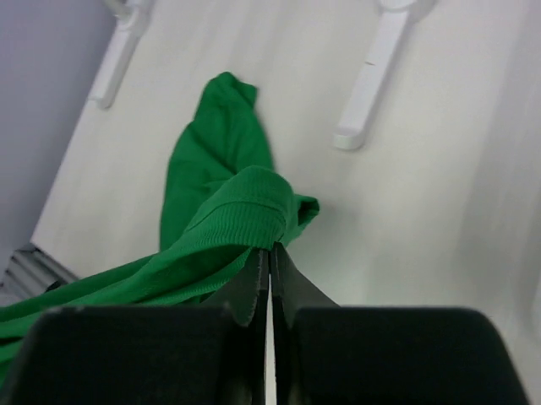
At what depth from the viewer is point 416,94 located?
33.8 cm

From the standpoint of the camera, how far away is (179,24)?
1.906 ft

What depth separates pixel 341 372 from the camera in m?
0.03

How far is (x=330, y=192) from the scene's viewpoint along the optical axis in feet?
1.18

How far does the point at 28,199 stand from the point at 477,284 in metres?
0.80

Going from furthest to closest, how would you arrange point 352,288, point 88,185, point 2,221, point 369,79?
1. point 2,221
2. point 88,185
3. point 369,79
4. point 352,288

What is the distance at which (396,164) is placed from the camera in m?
0.33

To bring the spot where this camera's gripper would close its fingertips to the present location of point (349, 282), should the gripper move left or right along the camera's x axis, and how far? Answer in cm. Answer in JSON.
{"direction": "right", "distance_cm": 7.7}

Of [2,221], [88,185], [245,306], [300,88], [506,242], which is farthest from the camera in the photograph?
[2,221]

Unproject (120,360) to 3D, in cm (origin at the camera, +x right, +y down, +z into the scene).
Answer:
(-1.5, 1.5, 3.1)

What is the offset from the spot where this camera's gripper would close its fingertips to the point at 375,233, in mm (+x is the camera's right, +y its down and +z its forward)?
(102, 7, 176)

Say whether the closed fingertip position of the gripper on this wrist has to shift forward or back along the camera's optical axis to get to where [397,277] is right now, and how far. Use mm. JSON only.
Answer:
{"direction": "forward", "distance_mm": 157}

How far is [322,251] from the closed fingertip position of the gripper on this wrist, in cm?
20.8

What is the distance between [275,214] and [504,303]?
229 millimetres

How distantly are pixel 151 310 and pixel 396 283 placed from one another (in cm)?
30.4

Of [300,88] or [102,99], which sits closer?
[300,88]

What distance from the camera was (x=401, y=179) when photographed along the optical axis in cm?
32.5

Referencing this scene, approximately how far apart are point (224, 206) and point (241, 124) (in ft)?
0.99

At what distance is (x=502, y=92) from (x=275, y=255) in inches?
11.69

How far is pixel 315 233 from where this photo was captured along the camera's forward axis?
357 millimetres

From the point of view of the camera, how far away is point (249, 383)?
6.1 cm

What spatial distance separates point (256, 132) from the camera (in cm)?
41.7

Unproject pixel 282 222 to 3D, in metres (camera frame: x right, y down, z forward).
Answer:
(0.004, 0.007, 0.146)

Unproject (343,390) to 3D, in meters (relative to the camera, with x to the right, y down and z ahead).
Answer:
(0.006, 0.017, 0.030)

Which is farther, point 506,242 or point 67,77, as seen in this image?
point 67,77

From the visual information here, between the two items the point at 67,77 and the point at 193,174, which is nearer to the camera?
the point at 193,174

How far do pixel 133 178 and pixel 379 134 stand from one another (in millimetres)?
392
